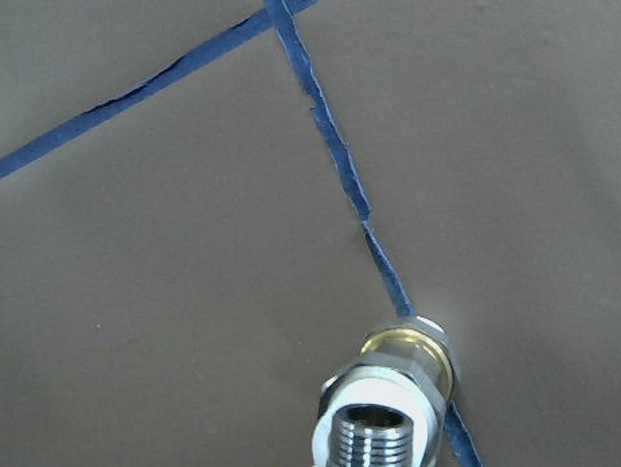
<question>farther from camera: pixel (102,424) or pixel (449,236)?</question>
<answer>pixel (102,424)</answer>
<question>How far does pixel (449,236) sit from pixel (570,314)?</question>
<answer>roughly 0.058 m</answer>
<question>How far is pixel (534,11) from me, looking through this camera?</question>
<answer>roughly 0.251 m</answer>
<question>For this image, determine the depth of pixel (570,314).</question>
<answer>roughly 0.259 m</answer>
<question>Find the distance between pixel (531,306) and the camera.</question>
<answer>roughly 0.263 m</answer>
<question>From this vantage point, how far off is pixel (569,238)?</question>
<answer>roughly 0.256 m</answer>
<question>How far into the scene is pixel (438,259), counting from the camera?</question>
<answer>roughly 0.273 m</answer>
